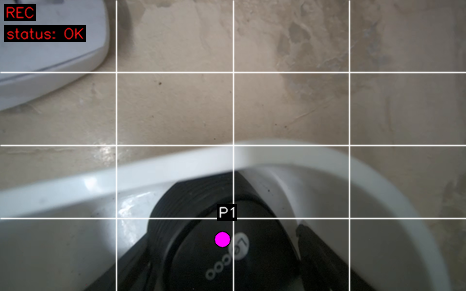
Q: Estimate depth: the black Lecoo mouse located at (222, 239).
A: roughly 65 mm
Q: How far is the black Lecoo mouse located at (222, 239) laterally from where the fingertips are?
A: 4 mm to the left
